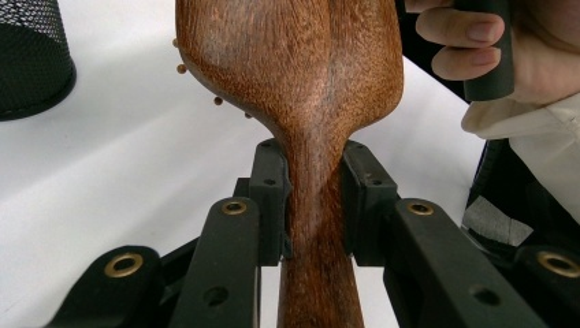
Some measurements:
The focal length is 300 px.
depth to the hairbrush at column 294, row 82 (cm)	8.0
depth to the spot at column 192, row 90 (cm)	24.6
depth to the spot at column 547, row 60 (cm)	17.6
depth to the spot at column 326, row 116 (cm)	8.0
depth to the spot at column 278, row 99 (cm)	7.9
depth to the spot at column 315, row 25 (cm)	8.3
